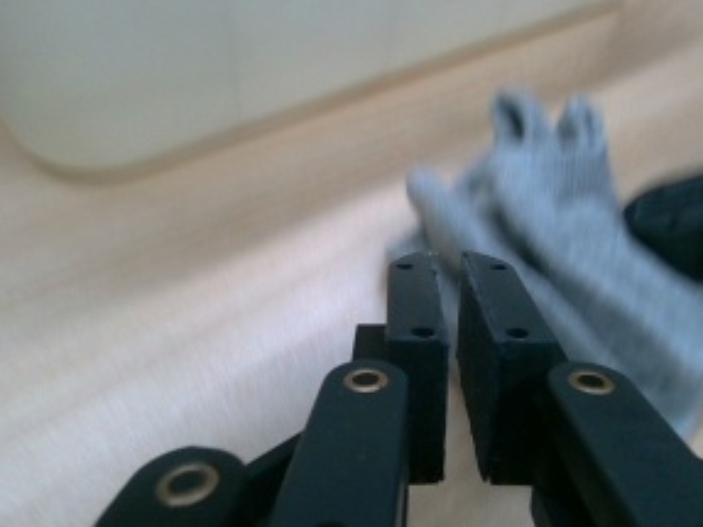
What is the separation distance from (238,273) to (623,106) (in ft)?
0.539

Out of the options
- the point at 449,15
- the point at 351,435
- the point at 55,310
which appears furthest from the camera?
the point at 449,15

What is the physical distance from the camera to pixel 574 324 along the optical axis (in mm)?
95

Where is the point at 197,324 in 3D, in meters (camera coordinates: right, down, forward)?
(-0.038, 0.015, 0.135)

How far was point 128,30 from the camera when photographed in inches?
5.01

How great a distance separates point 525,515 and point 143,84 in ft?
0.452

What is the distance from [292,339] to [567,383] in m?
0.080

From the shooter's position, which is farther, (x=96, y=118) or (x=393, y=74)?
(x=393, y=74)

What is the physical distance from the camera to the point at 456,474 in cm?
11.1

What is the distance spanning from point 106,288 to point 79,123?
0.042m

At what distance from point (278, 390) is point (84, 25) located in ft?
0.302

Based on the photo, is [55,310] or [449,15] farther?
[449,15]

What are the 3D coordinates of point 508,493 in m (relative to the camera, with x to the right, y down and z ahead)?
(0.035, 0.051, 0.114)

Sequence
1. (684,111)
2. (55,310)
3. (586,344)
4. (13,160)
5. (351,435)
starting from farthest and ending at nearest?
1. (684,111)
2. (13,160)
3. (55,310)
4. (586,344)
5. (351,435)

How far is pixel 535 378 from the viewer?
7.1cm

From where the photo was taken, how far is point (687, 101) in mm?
210

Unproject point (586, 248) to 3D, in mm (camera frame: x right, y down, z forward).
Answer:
(44, -3, 96)

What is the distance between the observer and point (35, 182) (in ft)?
0.519

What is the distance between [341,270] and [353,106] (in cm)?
7.2

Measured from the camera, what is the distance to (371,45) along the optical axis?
6.89 inches

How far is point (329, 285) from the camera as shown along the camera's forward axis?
0.144m

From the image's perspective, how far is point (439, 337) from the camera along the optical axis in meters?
0.076
